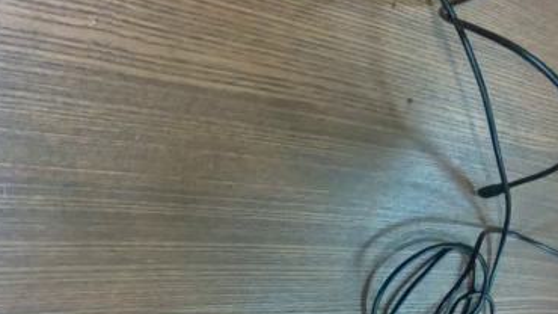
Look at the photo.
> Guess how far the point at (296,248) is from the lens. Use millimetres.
279 mm
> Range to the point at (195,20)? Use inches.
9.2 in
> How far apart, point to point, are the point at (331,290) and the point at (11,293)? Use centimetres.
16.7 cm
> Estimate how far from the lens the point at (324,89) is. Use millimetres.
266 mm
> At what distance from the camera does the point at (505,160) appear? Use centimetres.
32.8 cm
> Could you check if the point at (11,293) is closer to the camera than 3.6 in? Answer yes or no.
no
